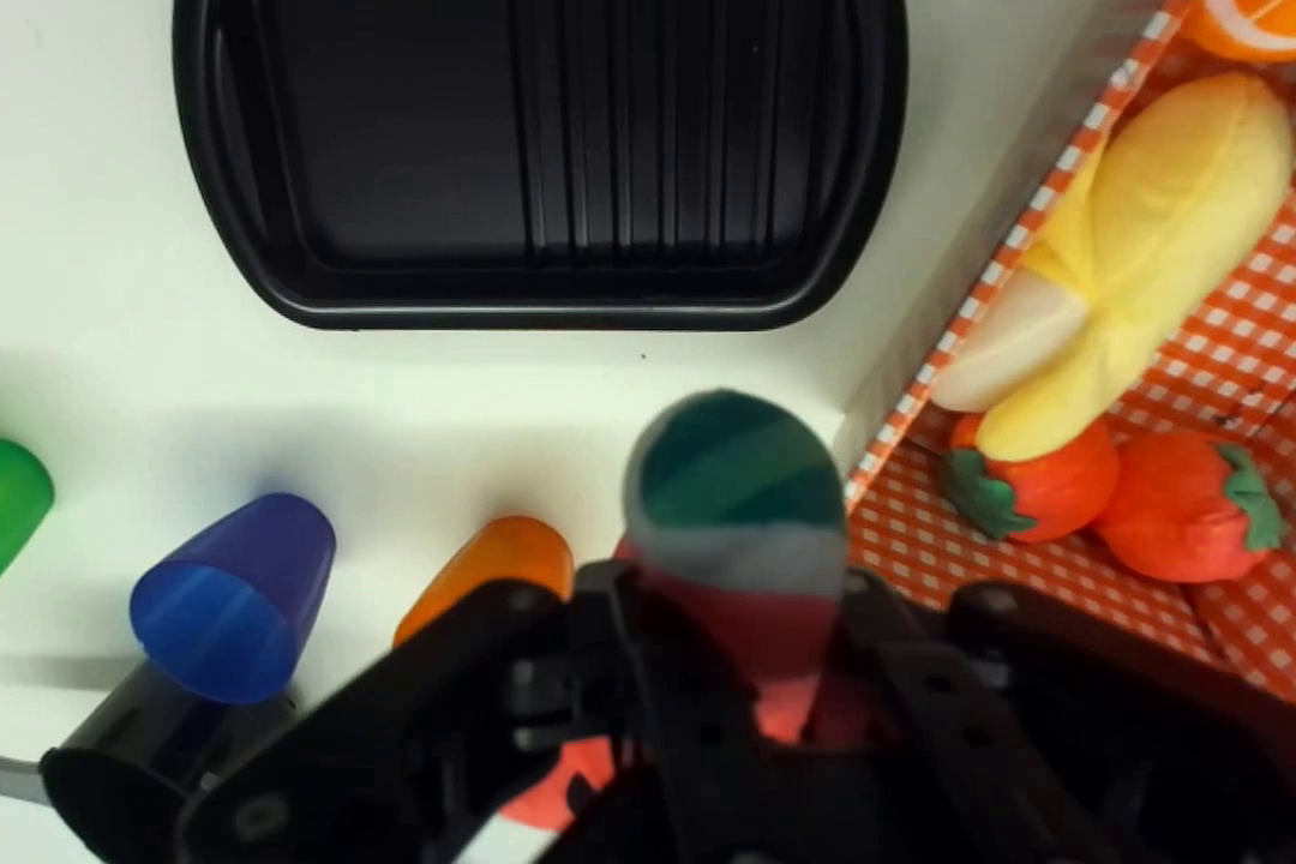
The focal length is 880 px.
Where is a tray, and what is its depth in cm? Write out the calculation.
Location: (408, 145)
Opposite edges: (191, 165), (895, 165)
Size in pixels = 895 - 191 = 704 px
True size ≈ 25.6 cm
Depth = focal length · true size / size in pixels = 880 · 25.6 / 704 = 32.0 cm
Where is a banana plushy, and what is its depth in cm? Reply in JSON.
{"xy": [1177, 205], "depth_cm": 25.3}
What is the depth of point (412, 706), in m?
0.10
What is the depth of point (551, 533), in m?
0.42
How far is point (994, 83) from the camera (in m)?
0.30
